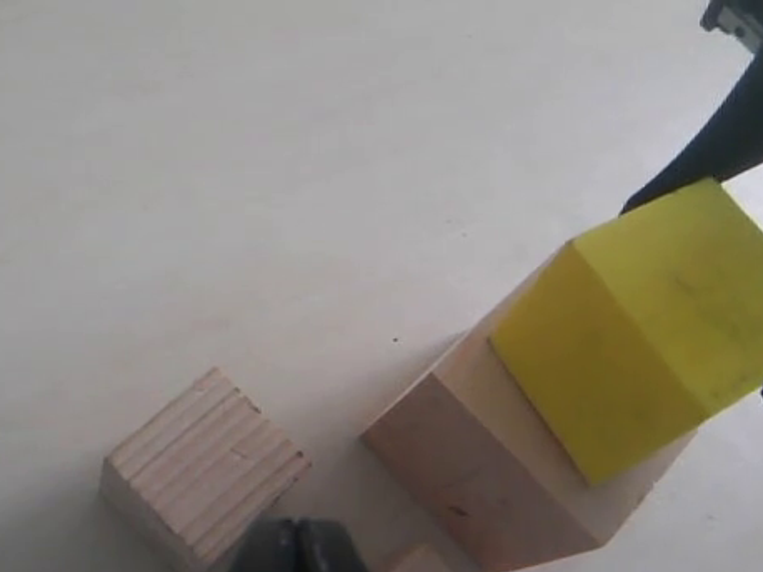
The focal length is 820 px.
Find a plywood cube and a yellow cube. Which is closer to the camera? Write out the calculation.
Plywood cube: at (210, 462), depth ≈ 26.9 cm
Yellow cube: at (670, 309), depth ≈ 22.2 cm
Comparison: 22.2 < 26.9
Answer: yellow cube
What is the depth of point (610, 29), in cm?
47.2
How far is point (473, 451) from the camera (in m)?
0.281
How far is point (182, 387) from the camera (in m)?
0.329
